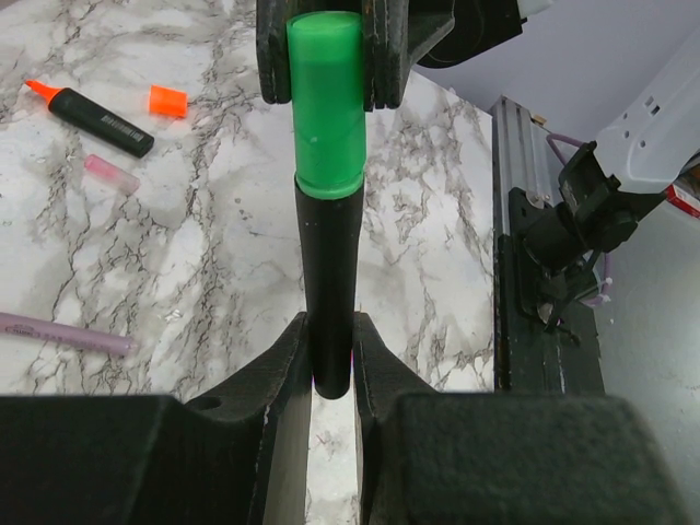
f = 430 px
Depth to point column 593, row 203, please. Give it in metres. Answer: 0.399 metres
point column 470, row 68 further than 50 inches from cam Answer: No
